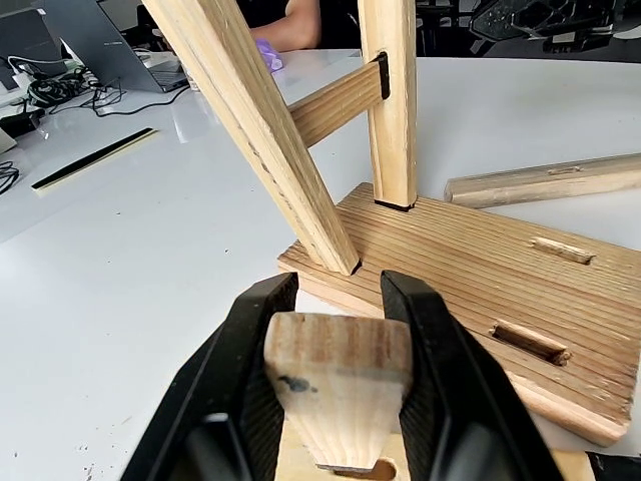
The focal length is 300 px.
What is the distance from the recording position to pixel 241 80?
12.7 cm

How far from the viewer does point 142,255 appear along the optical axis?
318mm

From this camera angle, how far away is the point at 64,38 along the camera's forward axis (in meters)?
0.783

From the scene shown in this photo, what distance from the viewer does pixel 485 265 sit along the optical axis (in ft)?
0.707

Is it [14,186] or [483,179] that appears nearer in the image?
[483,179]

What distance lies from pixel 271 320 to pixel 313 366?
0.014 meters

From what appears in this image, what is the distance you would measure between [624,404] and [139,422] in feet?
0.894

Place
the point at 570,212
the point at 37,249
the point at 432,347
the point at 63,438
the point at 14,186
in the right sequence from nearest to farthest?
the point at 432,347 < the point at 63,438 < the point at 570,212 < the point at 37,249 < the point at 14,186

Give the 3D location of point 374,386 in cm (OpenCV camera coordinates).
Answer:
(0.9, 2.6, 6.3)

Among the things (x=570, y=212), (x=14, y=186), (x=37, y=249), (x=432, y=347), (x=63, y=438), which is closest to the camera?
(x=432, y=347)

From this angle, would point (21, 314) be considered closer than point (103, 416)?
No

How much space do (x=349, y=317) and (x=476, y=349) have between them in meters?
0.026

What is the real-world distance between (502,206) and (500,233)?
0.071 metres

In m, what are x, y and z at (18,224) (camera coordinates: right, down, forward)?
(-0.417, -0.047, 0.403)

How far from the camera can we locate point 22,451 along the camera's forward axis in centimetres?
19.3

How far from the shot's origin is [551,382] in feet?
0.510

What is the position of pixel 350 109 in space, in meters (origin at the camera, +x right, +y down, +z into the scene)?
(0.013, -0.099, 0.199)

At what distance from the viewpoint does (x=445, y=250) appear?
0.231 metres

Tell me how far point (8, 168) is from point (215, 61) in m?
0.692

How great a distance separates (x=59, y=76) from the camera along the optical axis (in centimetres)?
89.4

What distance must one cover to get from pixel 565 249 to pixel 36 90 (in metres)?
1.225

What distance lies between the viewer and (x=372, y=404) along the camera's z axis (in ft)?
0.227

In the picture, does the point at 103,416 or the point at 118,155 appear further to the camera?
the point at 118,155
